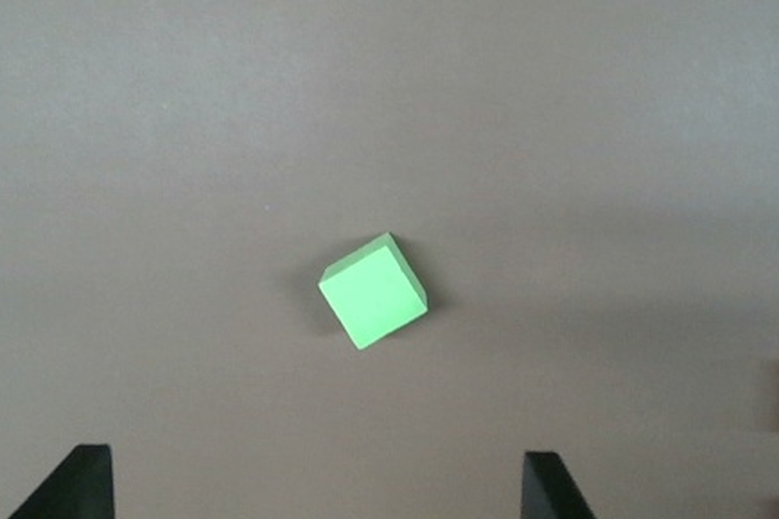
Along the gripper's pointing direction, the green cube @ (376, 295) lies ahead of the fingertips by 35.7 cm.
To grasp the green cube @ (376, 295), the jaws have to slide right.
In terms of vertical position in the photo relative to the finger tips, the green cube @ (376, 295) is further up.
